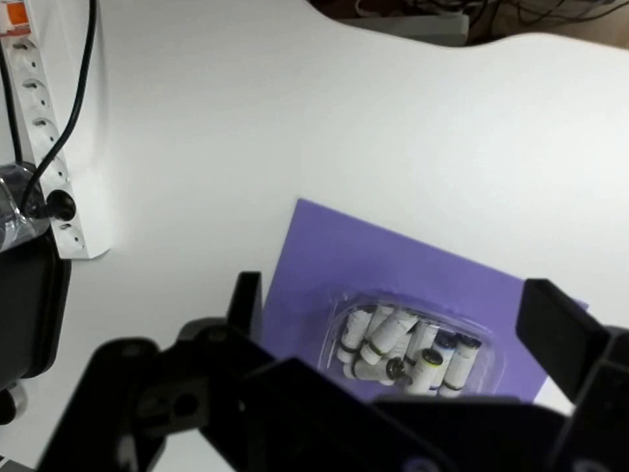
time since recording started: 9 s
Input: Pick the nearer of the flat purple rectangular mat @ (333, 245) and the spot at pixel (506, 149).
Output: the spot at pixel (506, 149)
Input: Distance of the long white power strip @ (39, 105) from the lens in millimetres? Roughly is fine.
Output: 546 mm
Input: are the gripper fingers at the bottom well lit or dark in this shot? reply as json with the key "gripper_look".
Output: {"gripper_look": "dark"}
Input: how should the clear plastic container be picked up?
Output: grip it gently by the rim and keep it level so nothing spills out.
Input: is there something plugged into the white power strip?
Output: yes, a black plug
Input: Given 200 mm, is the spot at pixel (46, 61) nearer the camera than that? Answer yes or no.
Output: no
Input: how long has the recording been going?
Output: the recording has been going for 9 seconds.
